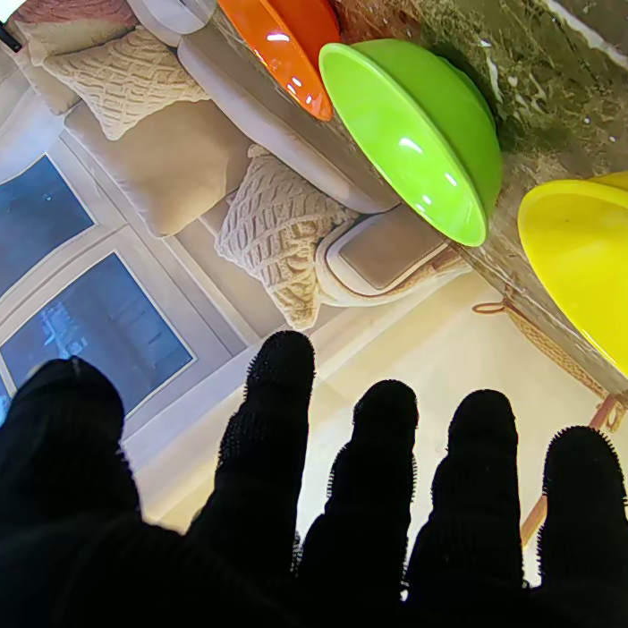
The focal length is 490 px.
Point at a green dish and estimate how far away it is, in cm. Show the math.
Pixel: (411, 108)
Edge pixels: (357, 43), (491, 207)
Span in the image = sqrt((491 - 357)**2 + (207 - 43)**2) = 212 px
True span ~ 11.2 cm
Distance from the camera = focal length * true span / span in the image = 490 * 11.2 / 212 = 25.9 cm
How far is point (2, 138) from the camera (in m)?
0.838
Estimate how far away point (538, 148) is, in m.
0.265
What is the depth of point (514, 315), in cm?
56.3
